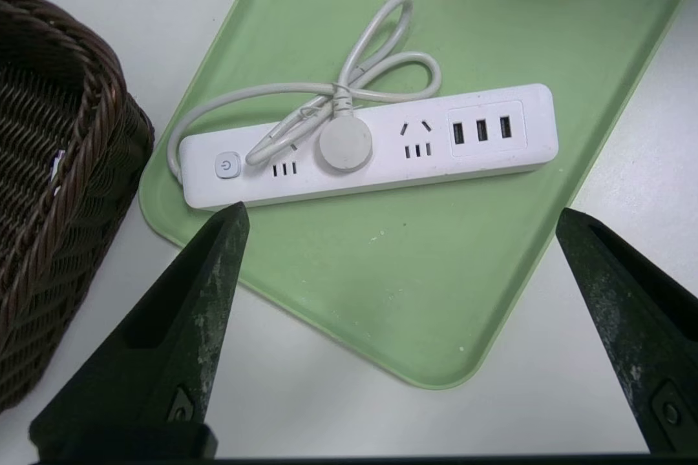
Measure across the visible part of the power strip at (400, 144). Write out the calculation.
Real size ≈ 23.7 cm
Opposite edges: (182, 176), (555, 123)
Size in the image = sqrt((555 - 182)^2 + (176 - 123)^2) = 377 px
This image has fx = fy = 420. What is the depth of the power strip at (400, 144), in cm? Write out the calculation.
Depth = focal length * real size / size in the image = 420 * 23.7 / 377 = 26.4 cm
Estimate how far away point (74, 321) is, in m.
0.316
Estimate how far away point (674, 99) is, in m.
0.271
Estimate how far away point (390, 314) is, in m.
0.285
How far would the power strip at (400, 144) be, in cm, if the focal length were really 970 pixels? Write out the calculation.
Depth = focal length * real size / size in the image = 970 * 23.7 / 377 = 61.0 cm
